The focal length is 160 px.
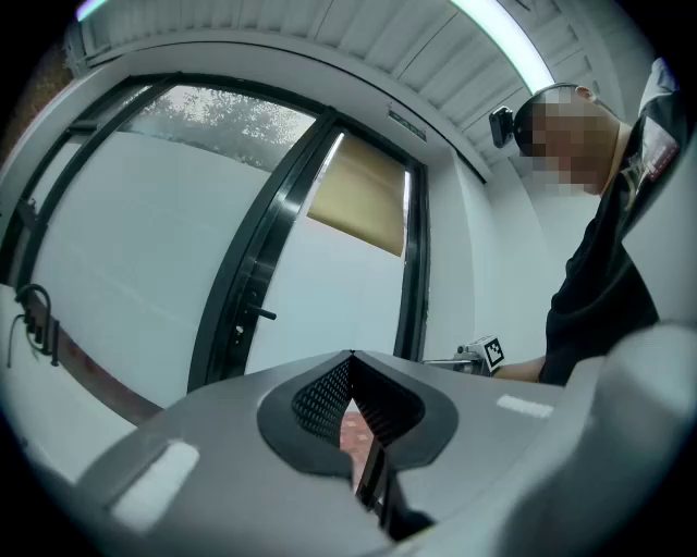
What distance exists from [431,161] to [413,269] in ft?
3.355

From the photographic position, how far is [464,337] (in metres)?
0.621

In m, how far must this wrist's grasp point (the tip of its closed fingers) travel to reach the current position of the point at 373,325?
0.697

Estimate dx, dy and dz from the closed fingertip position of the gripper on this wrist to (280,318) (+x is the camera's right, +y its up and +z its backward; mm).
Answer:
(-287, -124, -500)

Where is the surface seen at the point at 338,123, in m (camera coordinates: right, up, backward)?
(-0.090, 1.085, -0.936)

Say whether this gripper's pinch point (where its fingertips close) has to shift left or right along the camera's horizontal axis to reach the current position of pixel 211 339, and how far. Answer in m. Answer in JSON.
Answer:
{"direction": "left", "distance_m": 0.473}

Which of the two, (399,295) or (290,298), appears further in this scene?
(399,295)

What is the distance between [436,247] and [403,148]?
90.6 cm

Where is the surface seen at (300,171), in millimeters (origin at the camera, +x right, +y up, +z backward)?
(-250, 507, -717)

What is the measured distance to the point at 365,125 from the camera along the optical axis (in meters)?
1.014

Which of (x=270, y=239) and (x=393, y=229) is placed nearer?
(x=270, y=239)

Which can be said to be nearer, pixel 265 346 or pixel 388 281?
pixel 265 346

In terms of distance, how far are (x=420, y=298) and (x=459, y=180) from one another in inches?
32.85

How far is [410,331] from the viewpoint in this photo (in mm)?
819

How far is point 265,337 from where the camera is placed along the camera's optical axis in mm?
570

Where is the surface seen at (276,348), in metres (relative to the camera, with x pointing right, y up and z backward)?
(-0.292, -0.295, -0.579)

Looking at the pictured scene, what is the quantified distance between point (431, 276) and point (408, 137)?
1.112 meters

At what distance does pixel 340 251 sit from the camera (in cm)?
77.7

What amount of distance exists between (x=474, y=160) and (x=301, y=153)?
4.635 feet

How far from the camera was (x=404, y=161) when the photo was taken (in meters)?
1.141

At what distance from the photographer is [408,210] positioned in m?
1.050

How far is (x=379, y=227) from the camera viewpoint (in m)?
0.893

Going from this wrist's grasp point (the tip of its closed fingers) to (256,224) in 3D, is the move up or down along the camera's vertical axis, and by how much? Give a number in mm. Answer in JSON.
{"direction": "up", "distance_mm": 244}

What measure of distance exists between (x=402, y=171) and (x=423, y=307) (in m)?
1.005

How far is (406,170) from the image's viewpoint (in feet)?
3.747
